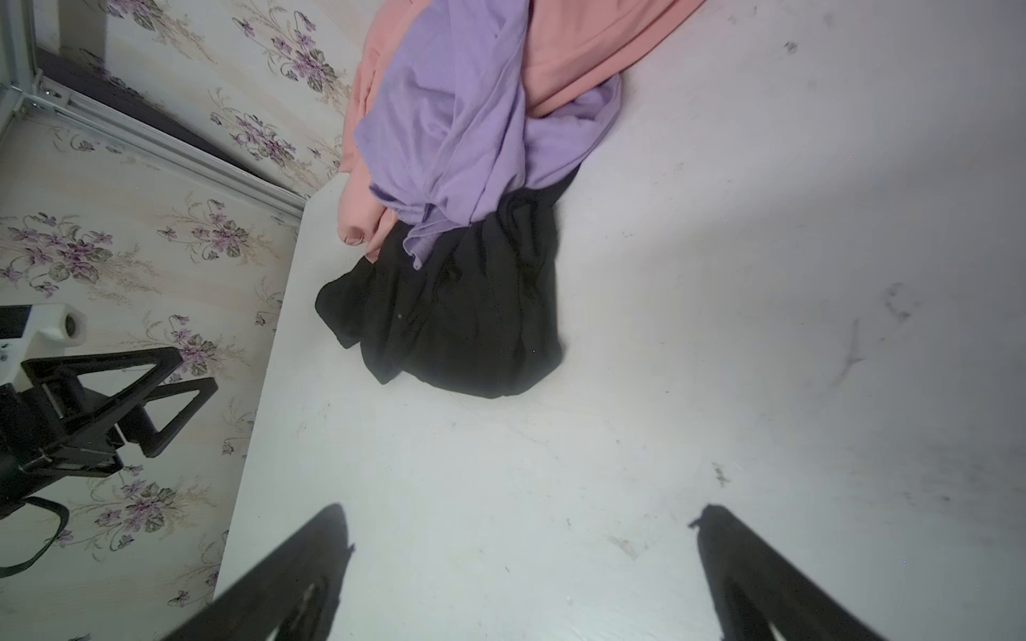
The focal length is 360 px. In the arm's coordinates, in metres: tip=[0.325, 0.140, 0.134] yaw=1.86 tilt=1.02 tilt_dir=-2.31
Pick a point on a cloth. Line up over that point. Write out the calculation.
Cloth: pixel (457, 321)
Where the gripper would land: (674, 491)
Offset right in the image: about -0.161 m
Offset up in the image: about 0.122 m
Image right, in the arm's axes = (cos(yaw), sin(yaw)) = (cos(1.86), sin(1.86)) = (-0.285, 0.958)
Image up, in the arm's axes = (-sin(yaw), cos(yaw)) = (-0.958, -0.285)
Move = offset right * image right + offset up * image up = -0.161 * (-0.285, 0.958) + 0.122 * (-0.958, -0.285) = (-0.071, -0.189) m
Goal = tip + move = (0.325, 0.140) + (-0.071, -0.189) = (0.254, -0.049) m
Distance to move = sqrt((-0.071)^2 + (-0.189)^2) = 0.202 m
Lined up before the move (within 0.02 m)? 0.202 >= 0.02, so no
